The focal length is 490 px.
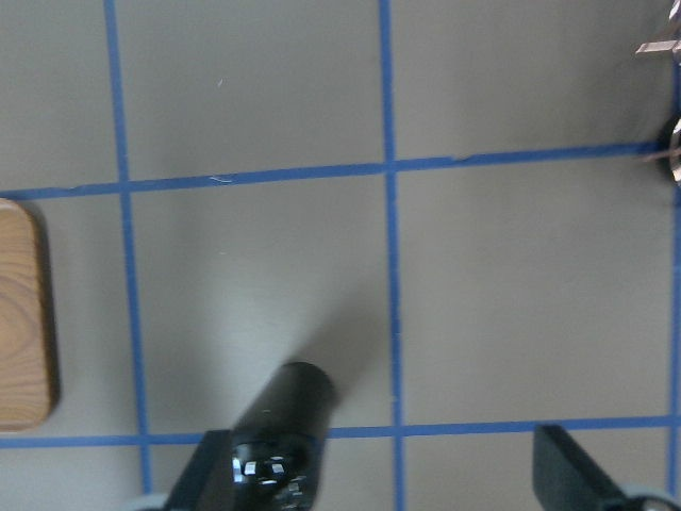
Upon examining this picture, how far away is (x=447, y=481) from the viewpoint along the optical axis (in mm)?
475

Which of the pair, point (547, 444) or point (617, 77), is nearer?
point (547, 444)

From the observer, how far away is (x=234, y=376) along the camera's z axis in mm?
475

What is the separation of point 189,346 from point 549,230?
353 mm

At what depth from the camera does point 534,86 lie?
1.437 ft

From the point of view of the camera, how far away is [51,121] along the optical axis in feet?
1.51

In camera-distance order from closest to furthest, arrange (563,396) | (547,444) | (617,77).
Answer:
1. (547,444)
2. (617,77)
3. (563,396)

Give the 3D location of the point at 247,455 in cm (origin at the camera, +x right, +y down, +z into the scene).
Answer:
(-5.9, 12.4, 30.9)

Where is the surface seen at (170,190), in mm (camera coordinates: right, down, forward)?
(-160, -61, 462)

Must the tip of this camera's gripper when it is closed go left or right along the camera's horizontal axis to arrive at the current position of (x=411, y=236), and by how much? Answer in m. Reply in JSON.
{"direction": "right", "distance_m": 0.051}

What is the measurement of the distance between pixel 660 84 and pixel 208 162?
409mm

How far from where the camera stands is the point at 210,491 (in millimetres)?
122

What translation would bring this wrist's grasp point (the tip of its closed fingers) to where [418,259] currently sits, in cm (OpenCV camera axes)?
(5.8, -5.4, 29.7)

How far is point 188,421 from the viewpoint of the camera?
482 millimetres

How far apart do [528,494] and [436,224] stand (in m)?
0.28

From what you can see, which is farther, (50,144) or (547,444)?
(50,144)

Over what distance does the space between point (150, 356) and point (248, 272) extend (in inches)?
5.01

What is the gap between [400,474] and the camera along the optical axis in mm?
476

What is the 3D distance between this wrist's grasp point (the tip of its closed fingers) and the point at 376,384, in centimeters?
31.7

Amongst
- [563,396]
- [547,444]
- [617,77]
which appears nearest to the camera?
[547,444]

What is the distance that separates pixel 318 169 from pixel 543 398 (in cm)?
29.9

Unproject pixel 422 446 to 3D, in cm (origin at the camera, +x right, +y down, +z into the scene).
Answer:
(7.7, 18.3, 47.3)

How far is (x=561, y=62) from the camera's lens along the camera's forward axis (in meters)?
0.43

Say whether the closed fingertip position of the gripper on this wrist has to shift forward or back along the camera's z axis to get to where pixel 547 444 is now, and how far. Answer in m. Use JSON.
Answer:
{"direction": "back", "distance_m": 0.024}

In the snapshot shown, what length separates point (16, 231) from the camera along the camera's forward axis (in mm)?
473

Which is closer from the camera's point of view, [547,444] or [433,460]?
[547,444]

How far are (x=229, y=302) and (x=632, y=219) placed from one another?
1.238 ft
